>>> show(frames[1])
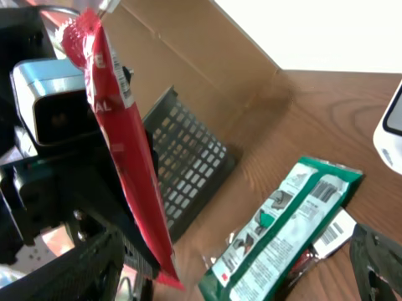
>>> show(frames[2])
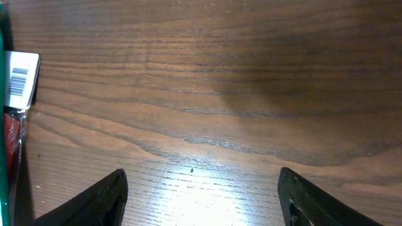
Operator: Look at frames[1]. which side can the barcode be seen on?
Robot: right
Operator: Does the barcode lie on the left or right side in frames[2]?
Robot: left
